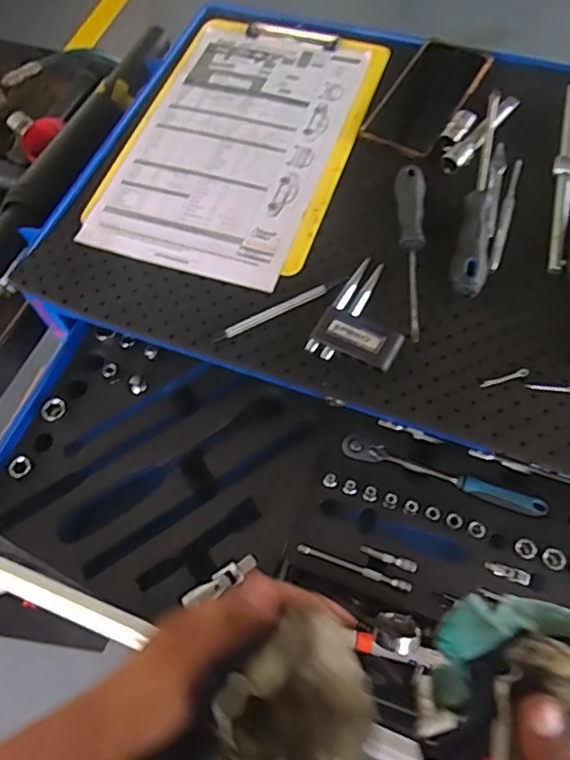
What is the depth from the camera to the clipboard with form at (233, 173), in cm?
64.0
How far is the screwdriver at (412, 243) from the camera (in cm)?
54.8
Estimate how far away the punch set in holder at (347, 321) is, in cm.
52.3
